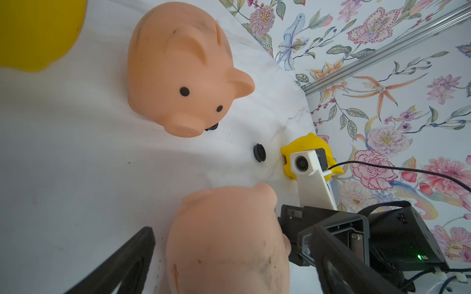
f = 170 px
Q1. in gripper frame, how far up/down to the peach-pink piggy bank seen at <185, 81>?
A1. The gripper should go 7.1 cm up.

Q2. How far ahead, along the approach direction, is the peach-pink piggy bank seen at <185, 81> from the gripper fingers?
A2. Estimated 6.9 cm.

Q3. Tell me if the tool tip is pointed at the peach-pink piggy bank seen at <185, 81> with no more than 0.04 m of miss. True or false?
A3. False

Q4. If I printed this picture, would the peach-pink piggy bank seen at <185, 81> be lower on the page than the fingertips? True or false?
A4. False.

